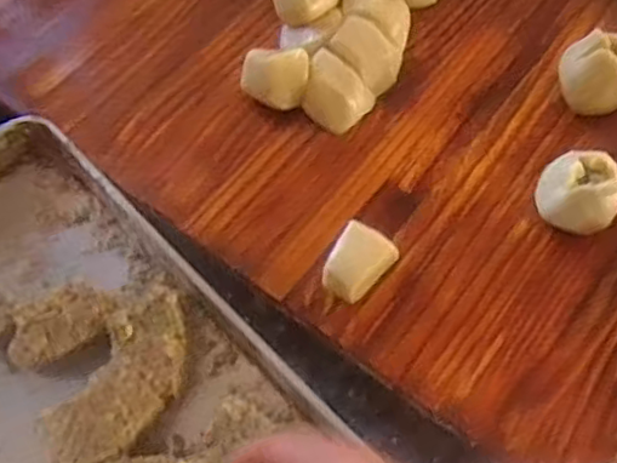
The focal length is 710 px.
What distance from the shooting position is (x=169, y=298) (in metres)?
0.632

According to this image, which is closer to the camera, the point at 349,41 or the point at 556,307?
the point at 556,307

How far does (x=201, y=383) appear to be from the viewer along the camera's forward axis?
65.1cm

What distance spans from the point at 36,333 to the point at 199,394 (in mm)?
146

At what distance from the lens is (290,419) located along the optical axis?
0.612 meters

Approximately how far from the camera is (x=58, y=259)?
714 mm

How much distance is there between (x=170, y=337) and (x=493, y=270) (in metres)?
0.294

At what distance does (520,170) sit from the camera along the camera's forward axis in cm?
70.0

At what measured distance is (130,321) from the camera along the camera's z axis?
625 millimetres

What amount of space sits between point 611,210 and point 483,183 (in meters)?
0.124

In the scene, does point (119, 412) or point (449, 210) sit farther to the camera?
point (449, 210)

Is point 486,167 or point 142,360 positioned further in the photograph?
point 486,167

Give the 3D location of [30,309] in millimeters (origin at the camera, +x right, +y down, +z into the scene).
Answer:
(-236, 68, 631)

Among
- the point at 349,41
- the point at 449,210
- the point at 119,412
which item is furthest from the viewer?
the point at 349,41

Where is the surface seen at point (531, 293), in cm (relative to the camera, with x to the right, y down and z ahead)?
(20.2, 5.6, 63.1)

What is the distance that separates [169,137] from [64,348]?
233mm

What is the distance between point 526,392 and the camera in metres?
0.586

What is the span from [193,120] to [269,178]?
10.7cm

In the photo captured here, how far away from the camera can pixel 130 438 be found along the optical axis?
1.926ft

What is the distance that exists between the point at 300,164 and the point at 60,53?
296 millimetres

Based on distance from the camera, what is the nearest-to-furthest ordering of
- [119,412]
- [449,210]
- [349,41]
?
[119,412] → [449,210] → [349,41]

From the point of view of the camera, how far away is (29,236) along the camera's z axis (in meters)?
0.722

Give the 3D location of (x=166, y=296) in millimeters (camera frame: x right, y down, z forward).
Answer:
(-123, 57, 633)
